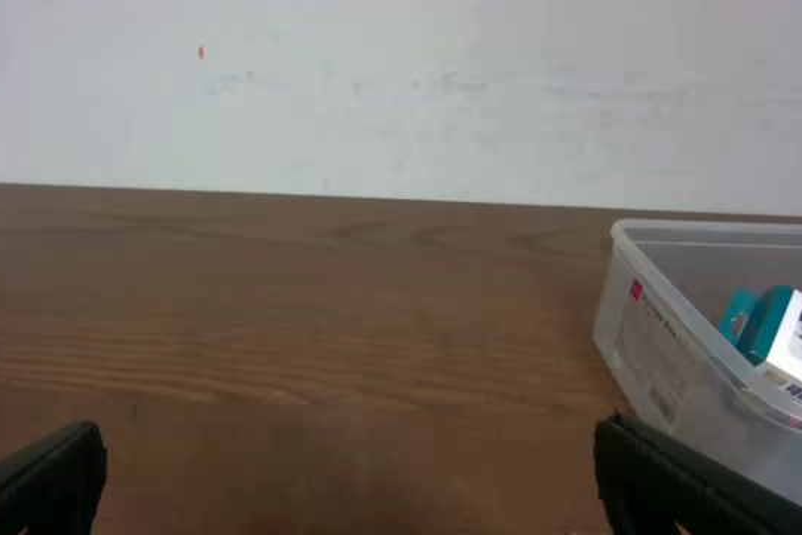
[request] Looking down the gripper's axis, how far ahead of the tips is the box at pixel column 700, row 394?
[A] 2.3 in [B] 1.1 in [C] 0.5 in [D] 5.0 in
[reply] D
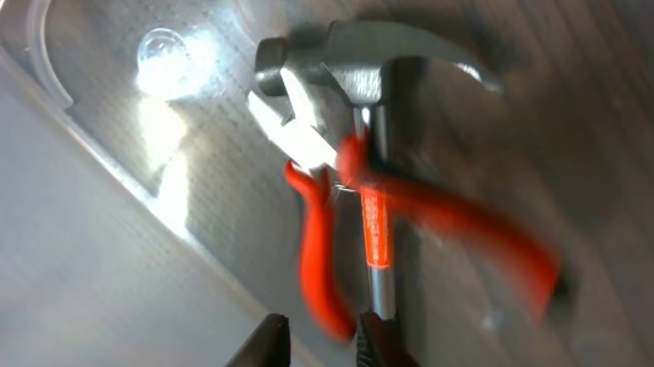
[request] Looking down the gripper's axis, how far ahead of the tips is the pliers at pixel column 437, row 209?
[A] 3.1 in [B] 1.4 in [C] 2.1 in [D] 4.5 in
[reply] C
